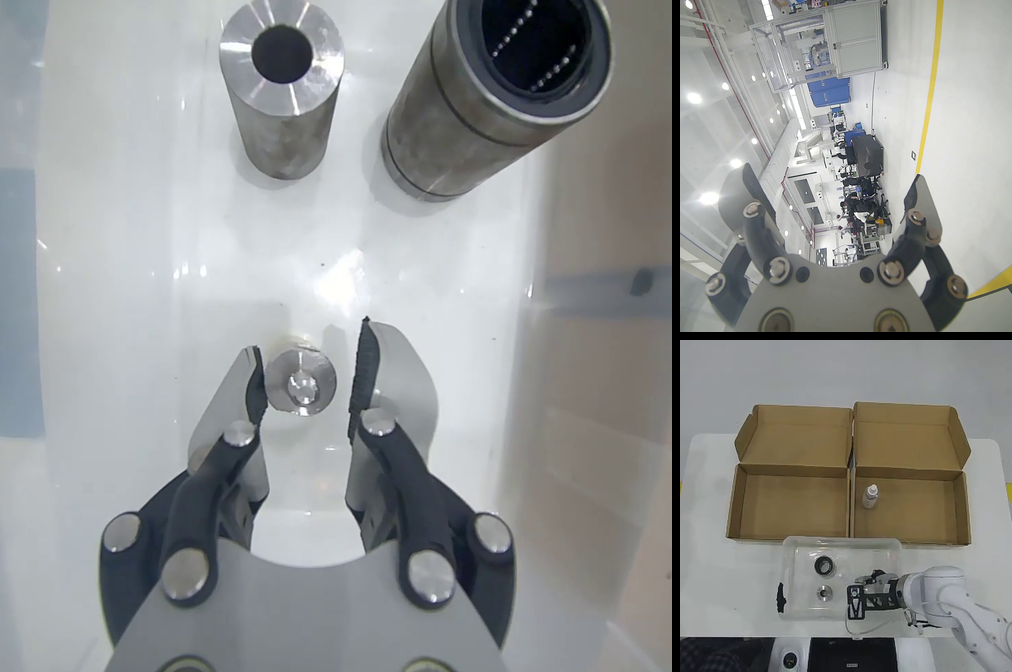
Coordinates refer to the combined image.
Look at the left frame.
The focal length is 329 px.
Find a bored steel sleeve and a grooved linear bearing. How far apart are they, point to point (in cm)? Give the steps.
Bored steel sleeve: at (281, 88), depth: about 9.6 cm
Grooved linear bearing: at (492, 97), depth: about 8.0 cm
Gap across the image: about 5.8 cm
Depth gap = 9.6 - 8.0 = 1.6 cm
Total distance = sqrt(gap across the image^2 + depth gap^2) = sqrt(5.8^2 + 1.6^2) = 6.0 cm
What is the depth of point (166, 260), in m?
0.148
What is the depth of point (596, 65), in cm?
8.1
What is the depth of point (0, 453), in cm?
15.6
